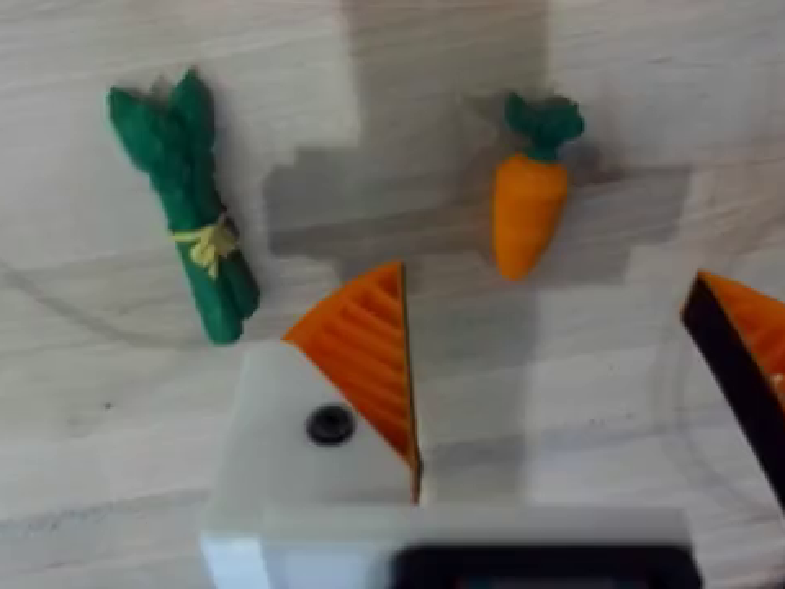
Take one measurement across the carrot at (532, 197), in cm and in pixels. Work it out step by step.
True size ≈ 6.9 cm
Endpoints: (520, 279), (547, 101)
Size in pixels = √((547 − 520)² + (279 − 101)²) = 180 px
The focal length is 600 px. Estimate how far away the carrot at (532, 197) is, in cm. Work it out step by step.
Depth = focal length × true size ÷ size in pixels = 600 × 6.9 ÷ 180 = 23.0 cm
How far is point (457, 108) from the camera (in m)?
0.23
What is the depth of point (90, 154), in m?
0.23
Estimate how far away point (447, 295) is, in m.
0.27
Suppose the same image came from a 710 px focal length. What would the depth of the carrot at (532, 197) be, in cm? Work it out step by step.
Depth = focal length × true size ÷ size in pixels = 710 × 6.9 ÷ 180 = 27.2 cm
